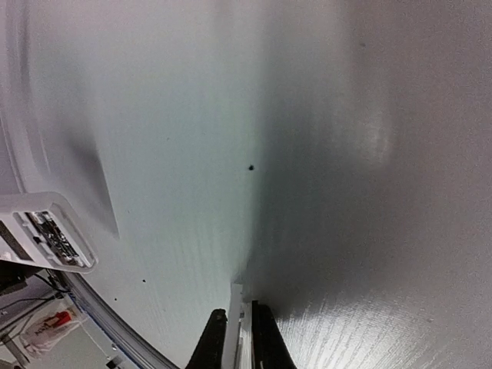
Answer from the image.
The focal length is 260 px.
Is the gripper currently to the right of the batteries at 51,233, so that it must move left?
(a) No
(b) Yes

(b) Yes

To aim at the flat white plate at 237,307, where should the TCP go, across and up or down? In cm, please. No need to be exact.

left by 0 centimeters, then up by 1 centimeter

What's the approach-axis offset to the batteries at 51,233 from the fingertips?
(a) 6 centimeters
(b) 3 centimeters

(b) 3 centimeters

